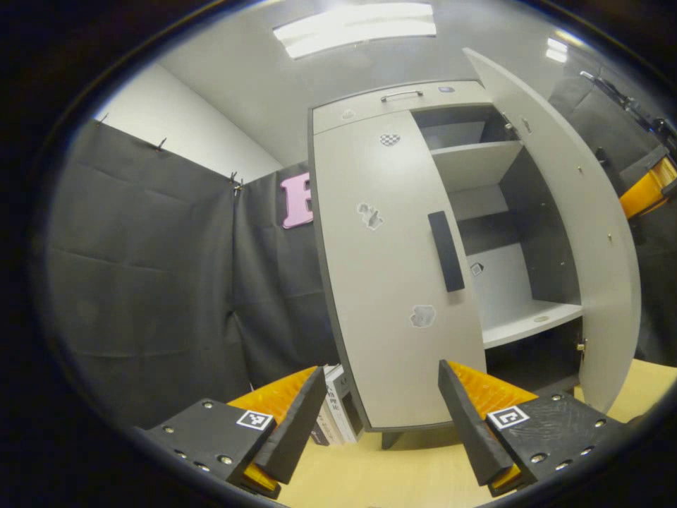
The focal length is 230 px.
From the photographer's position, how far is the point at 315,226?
1.564 ft

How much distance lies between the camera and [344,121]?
0.52 meters

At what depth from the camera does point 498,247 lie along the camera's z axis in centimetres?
55.4

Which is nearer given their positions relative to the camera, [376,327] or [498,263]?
[376,327]

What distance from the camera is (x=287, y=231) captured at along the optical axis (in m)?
1.12

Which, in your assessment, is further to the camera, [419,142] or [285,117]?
[285,117]

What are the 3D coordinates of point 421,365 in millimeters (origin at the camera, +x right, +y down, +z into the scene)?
(143, 236, 347)

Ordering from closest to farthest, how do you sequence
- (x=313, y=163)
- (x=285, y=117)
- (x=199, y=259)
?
(x=313, y=163), (x=199, y=259), (x=285, y=117)

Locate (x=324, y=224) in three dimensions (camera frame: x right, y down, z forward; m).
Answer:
(-0.031, -0.069, 0.470)

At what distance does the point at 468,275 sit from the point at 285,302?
0.88 m

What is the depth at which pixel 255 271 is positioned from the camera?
3.642ft

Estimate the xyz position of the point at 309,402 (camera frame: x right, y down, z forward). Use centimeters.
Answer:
(-2.2, 9.8, 10.5)

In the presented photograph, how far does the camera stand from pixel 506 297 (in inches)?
20.62

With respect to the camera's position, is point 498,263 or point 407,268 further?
point 498,263

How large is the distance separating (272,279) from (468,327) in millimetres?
934

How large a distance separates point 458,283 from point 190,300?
41.49 inches

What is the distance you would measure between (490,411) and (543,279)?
1.928 ft

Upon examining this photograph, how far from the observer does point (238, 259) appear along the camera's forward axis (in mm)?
1153

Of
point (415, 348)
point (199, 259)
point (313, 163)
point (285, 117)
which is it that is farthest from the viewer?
point (285, 117)

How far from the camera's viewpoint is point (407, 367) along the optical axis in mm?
358

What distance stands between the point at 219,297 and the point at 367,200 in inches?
37.41

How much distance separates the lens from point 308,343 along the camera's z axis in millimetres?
976

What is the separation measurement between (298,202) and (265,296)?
1.853ft
